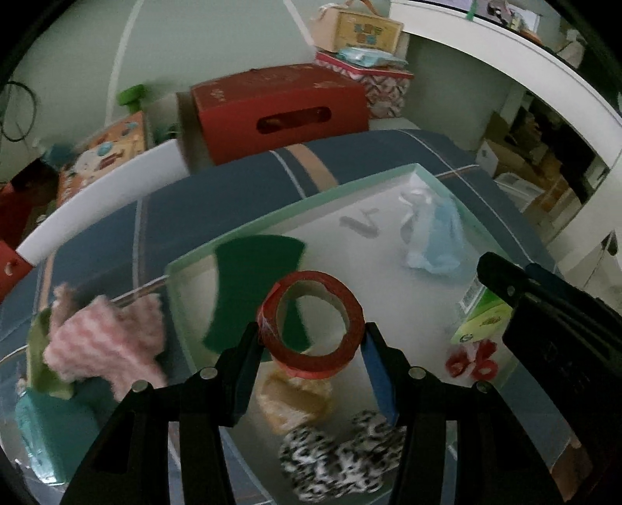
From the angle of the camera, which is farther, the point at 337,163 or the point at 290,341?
the point at 337,163

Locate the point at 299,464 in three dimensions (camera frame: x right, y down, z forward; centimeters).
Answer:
(-0.6, 12.4, 11.2)

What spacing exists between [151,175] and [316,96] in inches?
12.70

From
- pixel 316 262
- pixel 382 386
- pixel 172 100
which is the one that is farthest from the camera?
pixel 172 100

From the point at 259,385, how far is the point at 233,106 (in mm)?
402

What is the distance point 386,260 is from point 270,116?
32.8 cm

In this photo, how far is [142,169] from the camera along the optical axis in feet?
0.886

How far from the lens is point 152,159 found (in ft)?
0.885

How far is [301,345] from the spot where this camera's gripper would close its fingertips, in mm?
29

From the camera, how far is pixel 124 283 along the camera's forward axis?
7.88 inches

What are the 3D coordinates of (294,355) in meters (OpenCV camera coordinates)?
(-0.007, 0.040, 0.103)

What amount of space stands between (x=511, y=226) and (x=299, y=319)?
32.2 cm

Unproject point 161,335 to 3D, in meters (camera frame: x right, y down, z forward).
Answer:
(-0.129, 0.059, 0.174)

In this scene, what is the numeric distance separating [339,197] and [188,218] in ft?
0.558

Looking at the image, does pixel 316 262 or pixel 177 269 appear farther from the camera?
pixel 316 262

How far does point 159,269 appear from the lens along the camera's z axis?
0.210m

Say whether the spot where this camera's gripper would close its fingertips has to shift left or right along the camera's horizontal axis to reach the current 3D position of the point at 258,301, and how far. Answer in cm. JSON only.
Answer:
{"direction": "left", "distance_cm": 3.6}

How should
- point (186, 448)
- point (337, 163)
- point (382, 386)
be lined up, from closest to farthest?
point (186, 448) < point (382, 386) < point (337, 163)

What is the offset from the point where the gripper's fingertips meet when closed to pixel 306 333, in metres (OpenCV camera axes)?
(-0.002, 0.010, 0.026)

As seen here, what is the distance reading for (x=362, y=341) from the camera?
0.378ft

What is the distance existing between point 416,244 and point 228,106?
0.359 metres

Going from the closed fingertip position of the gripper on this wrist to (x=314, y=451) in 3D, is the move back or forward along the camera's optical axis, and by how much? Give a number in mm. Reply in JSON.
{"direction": "back", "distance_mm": 22}

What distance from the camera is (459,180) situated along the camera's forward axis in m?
0.287

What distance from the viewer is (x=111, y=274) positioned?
205 millimetres

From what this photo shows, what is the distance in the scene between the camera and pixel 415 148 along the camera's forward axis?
1.067 feet

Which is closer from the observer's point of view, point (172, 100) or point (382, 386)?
point (382, 386)

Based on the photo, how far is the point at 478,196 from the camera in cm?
27.3
